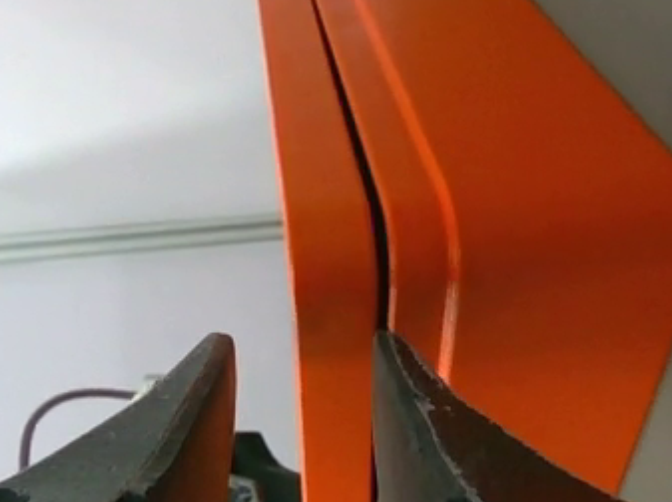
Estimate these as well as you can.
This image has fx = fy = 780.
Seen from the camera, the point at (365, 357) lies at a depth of 15.4 centimetres.
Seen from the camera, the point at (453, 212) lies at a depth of 14.3 centimetres.
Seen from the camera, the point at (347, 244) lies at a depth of 14.1 centimetres.
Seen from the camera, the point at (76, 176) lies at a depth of 83.9 centimetres.
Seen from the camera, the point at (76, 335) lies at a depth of 98.2 centimetres.
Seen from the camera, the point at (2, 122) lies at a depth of 69.8 centimetres.
